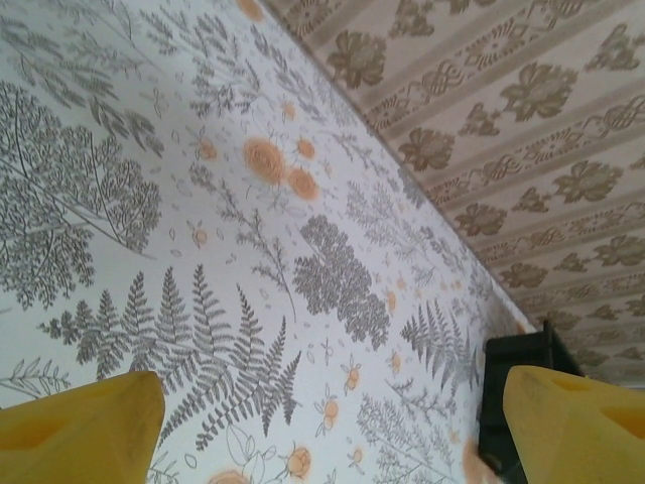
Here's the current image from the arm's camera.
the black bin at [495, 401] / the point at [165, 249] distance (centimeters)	39.5
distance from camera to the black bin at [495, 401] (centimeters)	44.1
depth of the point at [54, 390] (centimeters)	17.7
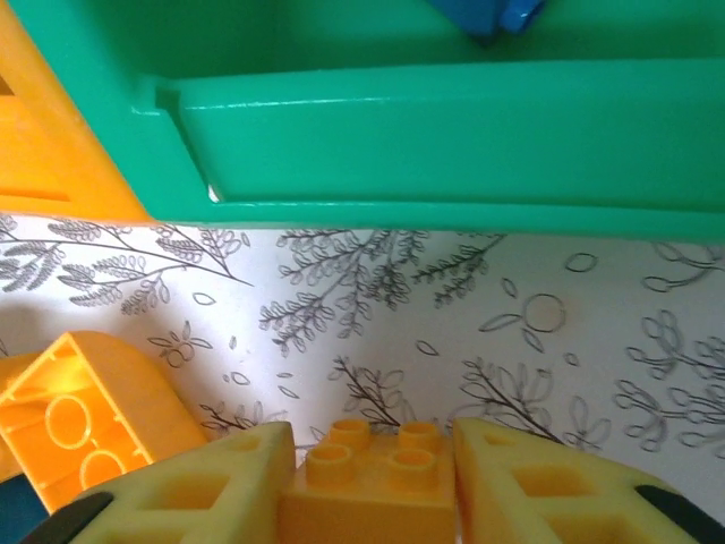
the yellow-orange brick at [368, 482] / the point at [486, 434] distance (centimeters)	2.3
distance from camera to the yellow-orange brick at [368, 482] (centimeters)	7.9
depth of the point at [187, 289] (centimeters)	12.1
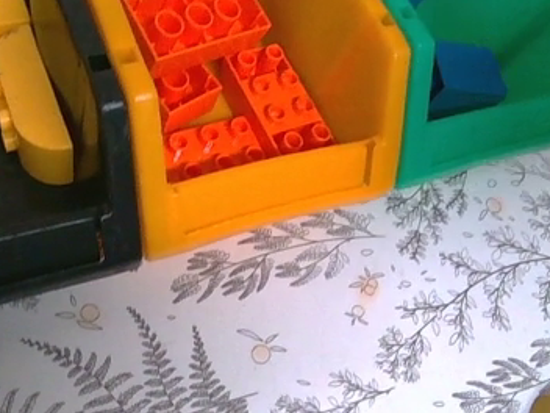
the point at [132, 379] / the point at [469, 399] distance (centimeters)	15.2
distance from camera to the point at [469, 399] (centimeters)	28.4
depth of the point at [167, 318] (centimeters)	25.1
